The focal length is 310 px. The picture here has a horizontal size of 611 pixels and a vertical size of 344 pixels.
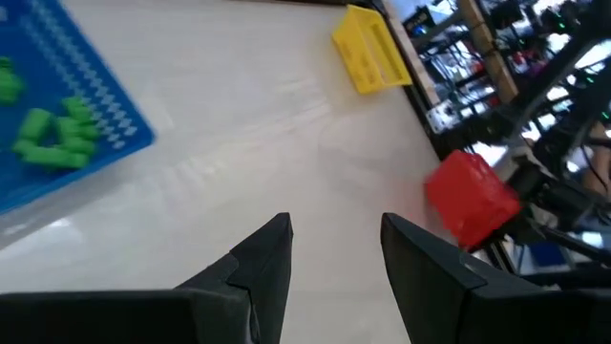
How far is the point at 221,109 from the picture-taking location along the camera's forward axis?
0.352 meters

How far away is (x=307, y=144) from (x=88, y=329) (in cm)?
40.2

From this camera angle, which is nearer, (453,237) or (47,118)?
(47,118)

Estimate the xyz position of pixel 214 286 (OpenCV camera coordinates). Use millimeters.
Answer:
(-18, 22, 60)

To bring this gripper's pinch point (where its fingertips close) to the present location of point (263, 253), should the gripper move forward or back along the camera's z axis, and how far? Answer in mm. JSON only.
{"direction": "back", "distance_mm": 35}

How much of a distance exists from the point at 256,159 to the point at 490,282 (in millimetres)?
322

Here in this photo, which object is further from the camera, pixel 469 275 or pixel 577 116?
pixel 577 116

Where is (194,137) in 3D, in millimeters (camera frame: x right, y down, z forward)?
(-118, -39, 318)

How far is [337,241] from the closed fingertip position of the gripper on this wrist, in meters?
0.315

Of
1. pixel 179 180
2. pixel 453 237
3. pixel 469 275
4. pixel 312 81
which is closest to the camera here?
pixel 469 275

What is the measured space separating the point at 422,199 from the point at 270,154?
0.368 m

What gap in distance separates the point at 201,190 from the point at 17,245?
0.138 m

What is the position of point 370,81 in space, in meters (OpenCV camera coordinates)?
(0.109, -0.162, 0.540)

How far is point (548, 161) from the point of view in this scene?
0.560 m

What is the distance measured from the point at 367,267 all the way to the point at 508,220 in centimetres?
34.4

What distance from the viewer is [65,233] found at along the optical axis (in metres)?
0.224

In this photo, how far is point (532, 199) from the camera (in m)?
0.573

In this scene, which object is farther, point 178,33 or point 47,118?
point 178,33

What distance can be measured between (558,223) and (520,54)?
1611 mm

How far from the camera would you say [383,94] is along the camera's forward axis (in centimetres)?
63.7

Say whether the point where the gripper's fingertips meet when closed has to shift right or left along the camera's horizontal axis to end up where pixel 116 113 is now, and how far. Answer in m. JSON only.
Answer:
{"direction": "left", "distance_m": 0.153}

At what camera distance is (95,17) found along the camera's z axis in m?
0.287

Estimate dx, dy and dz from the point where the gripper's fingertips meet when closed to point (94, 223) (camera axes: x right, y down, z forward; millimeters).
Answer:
(-176, 18, 127)

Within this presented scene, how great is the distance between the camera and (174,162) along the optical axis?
0.968 feet

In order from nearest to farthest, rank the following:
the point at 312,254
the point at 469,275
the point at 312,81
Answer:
the point at 469,275
the point at 312,254
the point at 312,81

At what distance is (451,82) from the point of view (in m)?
2.795

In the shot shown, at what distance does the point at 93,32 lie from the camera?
28.1 cm
